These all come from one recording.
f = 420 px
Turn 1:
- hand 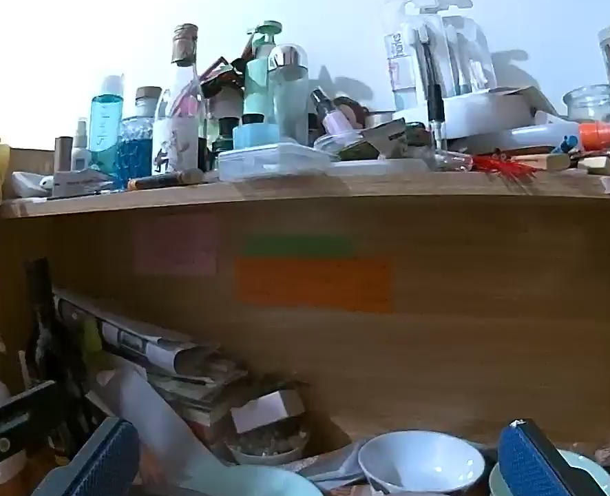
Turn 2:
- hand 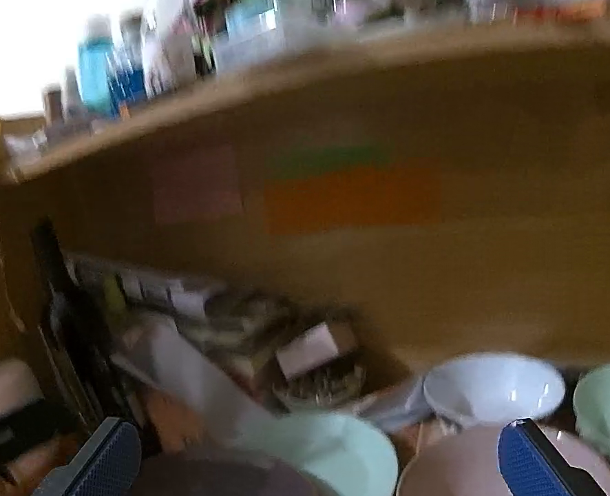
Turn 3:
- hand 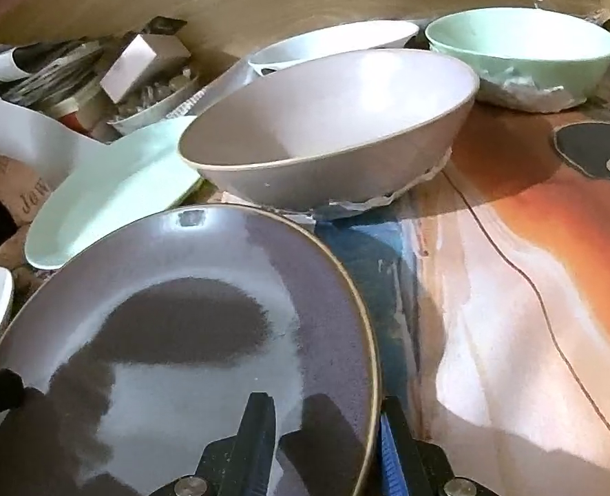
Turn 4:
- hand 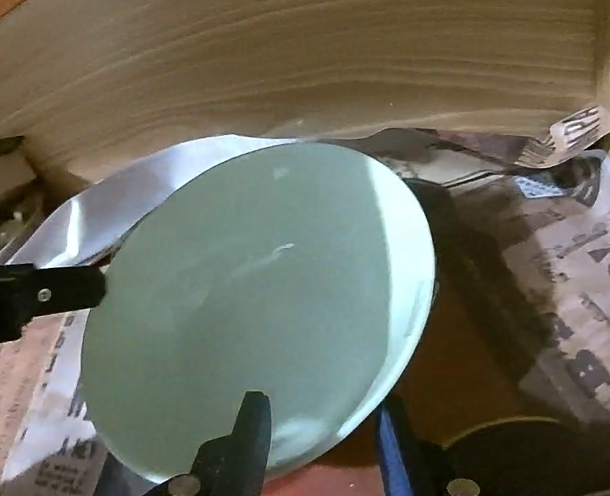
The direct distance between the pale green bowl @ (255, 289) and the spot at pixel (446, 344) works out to 3 inches.
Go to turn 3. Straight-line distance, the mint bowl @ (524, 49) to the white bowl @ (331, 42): 7 inches.
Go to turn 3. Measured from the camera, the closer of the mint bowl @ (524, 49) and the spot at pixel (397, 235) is the spot at pixel (397, 235).
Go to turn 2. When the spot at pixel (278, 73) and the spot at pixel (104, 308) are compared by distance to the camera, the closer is the spot at pixel (278, 73).
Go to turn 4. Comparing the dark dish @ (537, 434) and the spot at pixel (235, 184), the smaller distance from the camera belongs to the dark dish @ (537, 434).
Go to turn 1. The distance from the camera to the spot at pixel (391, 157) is 11 inches.
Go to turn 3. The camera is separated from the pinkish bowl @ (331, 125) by 11 inches.
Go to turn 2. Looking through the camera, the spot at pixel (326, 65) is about 9 inches away.
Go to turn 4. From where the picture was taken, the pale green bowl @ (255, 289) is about 8 inches away.
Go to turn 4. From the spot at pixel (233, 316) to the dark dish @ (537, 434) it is 5 inches.
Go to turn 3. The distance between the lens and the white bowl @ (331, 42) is 15 inches.
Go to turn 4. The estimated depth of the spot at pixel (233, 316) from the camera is 7 inches.
